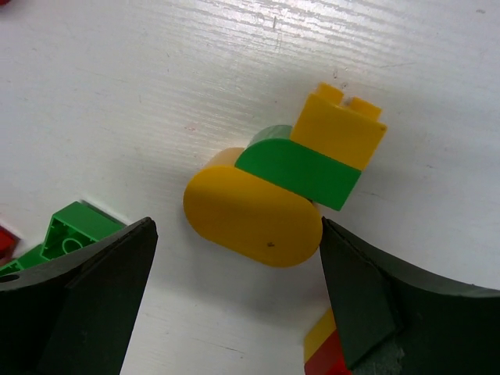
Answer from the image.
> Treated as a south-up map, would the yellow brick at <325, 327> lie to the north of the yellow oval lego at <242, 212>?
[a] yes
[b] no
[a]
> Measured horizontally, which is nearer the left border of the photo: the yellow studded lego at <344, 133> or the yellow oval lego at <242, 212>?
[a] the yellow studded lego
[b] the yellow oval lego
[b]
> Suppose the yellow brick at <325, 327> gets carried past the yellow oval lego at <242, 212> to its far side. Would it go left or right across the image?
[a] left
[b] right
[a]
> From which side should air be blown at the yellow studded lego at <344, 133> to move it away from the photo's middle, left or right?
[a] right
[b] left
[b]
